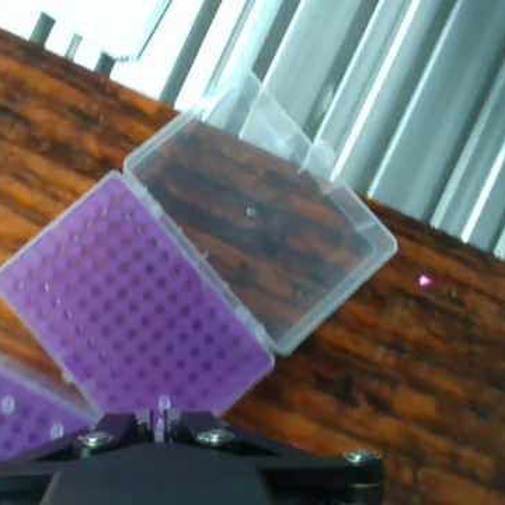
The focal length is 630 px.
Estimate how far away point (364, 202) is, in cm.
35.1
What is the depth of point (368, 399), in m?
0.350
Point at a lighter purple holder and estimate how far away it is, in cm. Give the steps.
Position in the image: (129, 317)
Edge pixels: (67, 377), (195, 268)
Span in the image = √((195 - 67)² + (377 - 268)²) = 168 px
Physical span ≈ 8.1 cm
Distance = focal length · physical span / span in the image = 630 · 8.1 / 168 = 30.4 cm
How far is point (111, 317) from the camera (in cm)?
30.7
